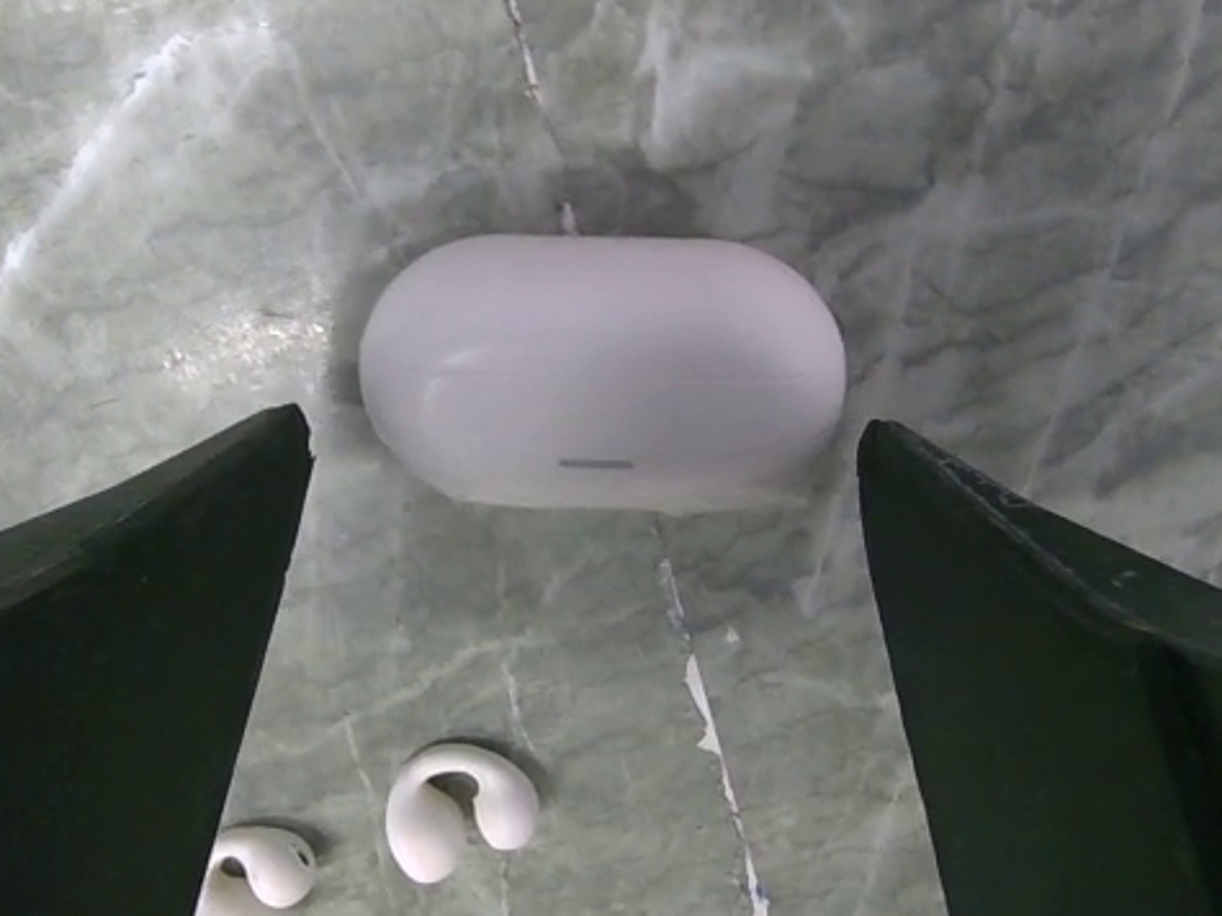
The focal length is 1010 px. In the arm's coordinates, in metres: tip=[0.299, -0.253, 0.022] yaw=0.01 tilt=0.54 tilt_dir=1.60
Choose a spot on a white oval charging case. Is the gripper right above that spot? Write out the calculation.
White oval charging case: at (541, 374)
Going straight down, the gripper lands at: (581, 437)
Gap right in the picture ≈ -0.005 m
Gap up in the picture ≈ 0.015 m
Picture right, in the arm's axes = (cos(yaw), sin(yaw)) = (cos(0.01), sin(0.01)) = (1.000, 0.010)
Picture up, in the arm's axes = (-sin(yaw), cos(yaw)) = (-0.010, 1.000)
Move = gap right × picture right + gap up × picture up = -0.005 × (1.000, 0.010) + 0.015 × (-0.010, 1.000) = (-0.005, 0.015) m
Target = tip + move = (0.299, -0.253) + (-0.005, 0.015) = (0.294, -0.238) m
Distance to move = √((-0.005)² + 0.015²) = 0.016 m
Lined up (within 0.02 m)? 0.016 < 0.02, so yes
